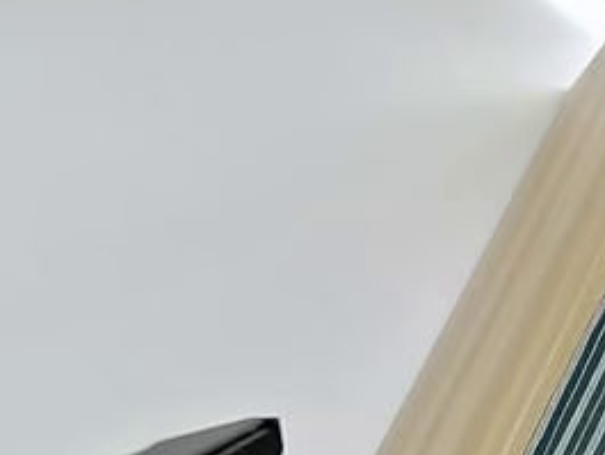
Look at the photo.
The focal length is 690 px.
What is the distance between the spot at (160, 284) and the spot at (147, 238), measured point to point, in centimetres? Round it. 5 centimetres
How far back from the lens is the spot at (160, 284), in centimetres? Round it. 70 centimetres
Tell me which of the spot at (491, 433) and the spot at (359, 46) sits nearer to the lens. The spot at (491, 433)
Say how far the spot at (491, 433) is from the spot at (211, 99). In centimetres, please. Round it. 47 centimetres
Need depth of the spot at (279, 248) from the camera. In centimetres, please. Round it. 73 centimetres
